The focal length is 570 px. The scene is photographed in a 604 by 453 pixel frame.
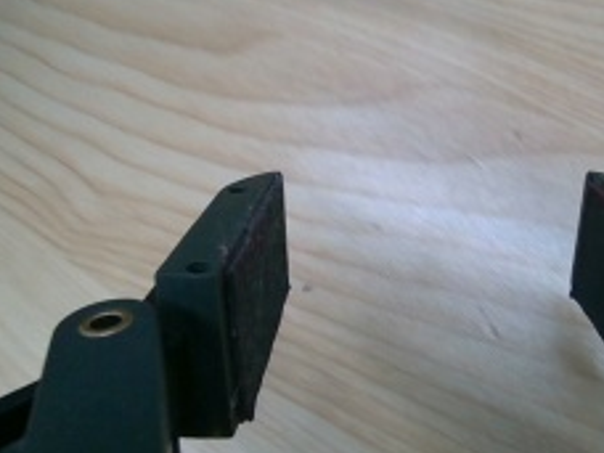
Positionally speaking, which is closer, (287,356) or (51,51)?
(287,356)

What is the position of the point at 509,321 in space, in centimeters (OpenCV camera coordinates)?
(4.3, 2.0, 11.5)

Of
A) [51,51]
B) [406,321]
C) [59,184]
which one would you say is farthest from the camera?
[51,51]

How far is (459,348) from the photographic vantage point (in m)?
0.116

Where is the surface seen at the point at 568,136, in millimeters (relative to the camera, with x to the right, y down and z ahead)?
(65, -22, 130)

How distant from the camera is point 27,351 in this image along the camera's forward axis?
147 millimetres

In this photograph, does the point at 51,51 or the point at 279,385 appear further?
the point at 51,51

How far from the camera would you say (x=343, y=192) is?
14.2 cm

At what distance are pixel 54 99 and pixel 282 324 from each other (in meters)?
0.111

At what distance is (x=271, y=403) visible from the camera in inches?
4.83

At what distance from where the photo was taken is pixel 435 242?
12.8 centimetres

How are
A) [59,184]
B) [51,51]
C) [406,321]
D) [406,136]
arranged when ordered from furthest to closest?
[51,51], [59,184], [406,136], [406,321]

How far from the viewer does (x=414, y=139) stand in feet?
0.468

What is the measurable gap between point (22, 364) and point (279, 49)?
10.7cm

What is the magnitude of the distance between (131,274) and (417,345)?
0.240ft

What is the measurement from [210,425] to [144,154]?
0.349ft

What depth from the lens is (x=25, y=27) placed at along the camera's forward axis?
21.0cm

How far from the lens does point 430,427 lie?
111 mm

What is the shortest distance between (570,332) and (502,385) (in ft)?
0.058

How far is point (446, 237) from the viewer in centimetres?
12.8

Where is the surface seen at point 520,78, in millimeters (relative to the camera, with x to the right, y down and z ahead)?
(57, -39, 142)

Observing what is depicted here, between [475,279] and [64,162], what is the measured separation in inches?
4.76
